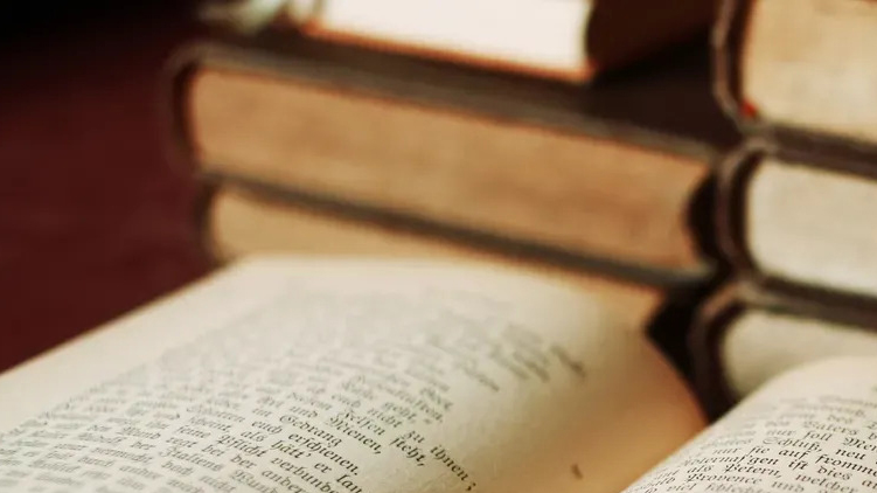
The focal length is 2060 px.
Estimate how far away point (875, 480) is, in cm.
34.8
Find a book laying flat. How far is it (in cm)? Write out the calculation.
Pixel: (471, 146)
Edges: (176, 102), (708, 182)
Apparent span = √((708 - 176)² + (182 - 102)²) = 538 px
Physical span ≈ 12.0 cm
Depth = focal length × physical span / apparent span = 2060 × 12.0 / 538 = 45.9 cm
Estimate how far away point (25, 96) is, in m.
0.614
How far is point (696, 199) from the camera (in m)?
0.427
